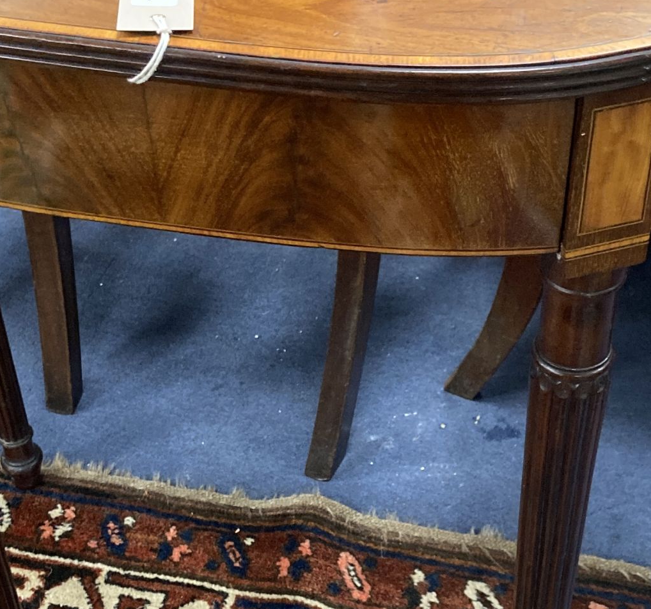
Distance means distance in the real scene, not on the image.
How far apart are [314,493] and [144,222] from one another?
742mm

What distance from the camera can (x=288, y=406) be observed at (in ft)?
5.19

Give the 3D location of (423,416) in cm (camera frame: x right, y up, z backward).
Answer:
(13, -15, -157)

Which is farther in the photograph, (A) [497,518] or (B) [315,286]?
(B) [315,286]

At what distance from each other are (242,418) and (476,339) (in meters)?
0.33

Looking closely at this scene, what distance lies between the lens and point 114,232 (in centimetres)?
187

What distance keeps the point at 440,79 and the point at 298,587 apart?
33.3 inches

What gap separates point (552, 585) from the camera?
0.97 metres

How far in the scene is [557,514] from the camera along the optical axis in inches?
35.9

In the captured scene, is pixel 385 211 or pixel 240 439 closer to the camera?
pixel 385 211

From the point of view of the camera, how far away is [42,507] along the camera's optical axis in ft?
4.82

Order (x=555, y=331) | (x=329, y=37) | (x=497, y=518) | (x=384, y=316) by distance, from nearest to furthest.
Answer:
(x=329, y=37) < (x=555, y=331) < (x=497, y=518) < (x=384, y=316)

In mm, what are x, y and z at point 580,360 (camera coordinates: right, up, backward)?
(171, -38, -815)

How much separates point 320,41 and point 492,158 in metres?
0.12

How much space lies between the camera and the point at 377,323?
5.60ft

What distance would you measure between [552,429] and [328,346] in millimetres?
681

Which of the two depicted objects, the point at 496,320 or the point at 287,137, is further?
the point at 496,320

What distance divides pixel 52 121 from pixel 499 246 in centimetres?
29

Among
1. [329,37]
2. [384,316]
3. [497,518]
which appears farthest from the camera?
[384,316]

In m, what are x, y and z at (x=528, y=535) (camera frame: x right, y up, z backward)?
(0.16, -0.18, -0.93)

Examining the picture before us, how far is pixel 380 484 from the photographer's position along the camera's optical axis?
58.5 inches

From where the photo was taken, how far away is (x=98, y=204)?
0.79m

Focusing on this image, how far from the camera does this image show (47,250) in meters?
1.45
